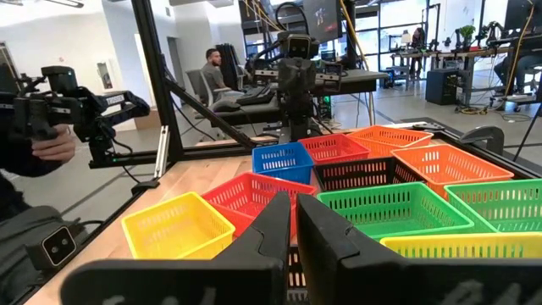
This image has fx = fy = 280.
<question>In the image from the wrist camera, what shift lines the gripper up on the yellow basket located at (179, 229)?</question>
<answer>16 cm to the left; 21 cm down</answer>
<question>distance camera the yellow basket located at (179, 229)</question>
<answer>~45 cm</answer>
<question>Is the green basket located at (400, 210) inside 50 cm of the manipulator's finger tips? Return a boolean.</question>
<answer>true</answer>
